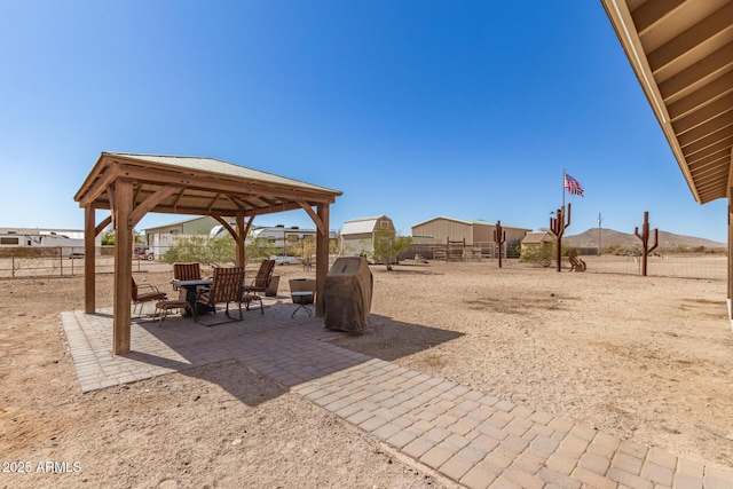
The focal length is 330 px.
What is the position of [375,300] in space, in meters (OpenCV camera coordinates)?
(0.24, 1.55, 9.01)

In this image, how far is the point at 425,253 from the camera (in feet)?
102

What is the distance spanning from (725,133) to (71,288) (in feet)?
52.8

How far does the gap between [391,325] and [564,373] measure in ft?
9.86

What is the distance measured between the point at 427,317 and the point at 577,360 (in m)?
2.99

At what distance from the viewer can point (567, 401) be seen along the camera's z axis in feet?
10.0

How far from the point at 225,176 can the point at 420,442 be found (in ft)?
16.1

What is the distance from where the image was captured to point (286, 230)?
3200 centimetres

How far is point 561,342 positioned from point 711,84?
367cm

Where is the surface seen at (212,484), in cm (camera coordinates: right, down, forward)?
(-92, 144, 196)

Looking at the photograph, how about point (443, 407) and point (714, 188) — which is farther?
point (714, 188)

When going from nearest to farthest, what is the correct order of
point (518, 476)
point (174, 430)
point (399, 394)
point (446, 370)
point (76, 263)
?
point (518, 476)
point (174, 430)
point (399, 394)
point (446, 370)
point (76, 263)

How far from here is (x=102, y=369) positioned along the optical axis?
3869mm

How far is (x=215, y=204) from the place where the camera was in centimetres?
951

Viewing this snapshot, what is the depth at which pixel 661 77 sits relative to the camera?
8.05 ft

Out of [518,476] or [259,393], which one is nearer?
[518,476]

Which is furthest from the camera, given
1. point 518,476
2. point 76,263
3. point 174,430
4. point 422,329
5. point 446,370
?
point 76,263

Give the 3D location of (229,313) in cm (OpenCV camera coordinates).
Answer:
(-302, 151, 721)

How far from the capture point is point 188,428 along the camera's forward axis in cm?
260

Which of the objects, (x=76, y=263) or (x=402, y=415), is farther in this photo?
(x=76, y=263)

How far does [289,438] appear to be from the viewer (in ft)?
8.07

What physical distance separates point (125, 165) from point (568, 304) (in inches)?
386

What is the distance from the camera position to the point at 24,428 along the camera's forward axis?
2594mm
